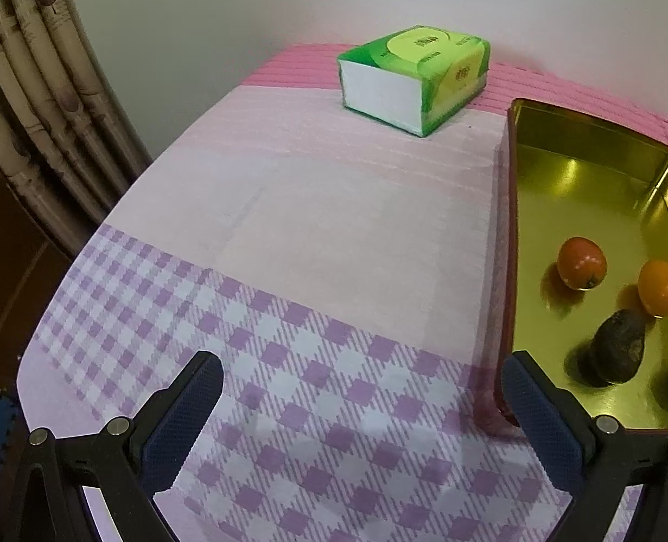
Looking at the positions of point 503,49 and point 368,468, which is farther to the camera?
point 503,49

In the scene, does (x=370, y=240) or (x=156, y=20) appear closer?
(x=370, y=240)

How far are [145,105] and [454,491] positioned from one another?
100.4cm

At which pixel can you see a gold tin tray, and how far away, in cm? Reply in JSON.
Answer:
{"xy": [608, 171], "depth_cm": 21.3}

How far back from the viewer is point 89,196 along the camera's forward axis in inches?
31.20

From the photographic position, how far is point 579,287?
0.508ft

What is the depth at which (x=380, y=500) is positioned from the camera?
13.3cm

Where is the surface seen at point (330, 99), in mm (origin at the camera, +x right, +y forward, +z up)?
(-6, 323, 181)

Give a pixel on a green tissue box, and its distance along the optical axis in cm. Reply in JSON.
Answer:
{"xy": [416, 79], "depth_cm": 22.5}

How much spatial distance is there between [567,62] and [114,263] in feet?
1.807

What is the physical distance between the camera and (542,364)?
5.97 inches

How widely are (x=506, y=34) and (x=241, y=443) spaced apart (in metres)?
0.495

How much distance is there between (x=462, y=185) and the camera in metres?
0.230

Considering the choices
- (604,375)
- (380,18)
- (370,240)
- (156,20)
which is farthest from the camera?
(156,20)

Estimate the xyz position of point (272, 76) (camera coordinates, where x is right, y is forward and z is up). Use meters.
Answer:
(-0.086, 0.386, 0.254)

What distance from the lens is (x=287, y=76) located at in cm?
37.8

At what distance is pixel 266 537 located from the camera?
128 millimetres

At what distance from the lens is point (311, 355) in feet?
0.588

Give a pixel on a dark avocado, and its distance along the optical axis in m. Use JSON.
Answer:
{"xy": [617, 346], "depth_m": 0.121}

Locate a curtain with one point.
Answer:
[28, 106]

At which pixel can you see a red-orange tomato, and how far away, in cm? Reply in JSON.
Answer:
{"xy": [581, 263], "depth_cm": 15.1}

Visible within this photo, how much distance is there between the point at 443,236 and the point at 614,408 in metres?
0.155
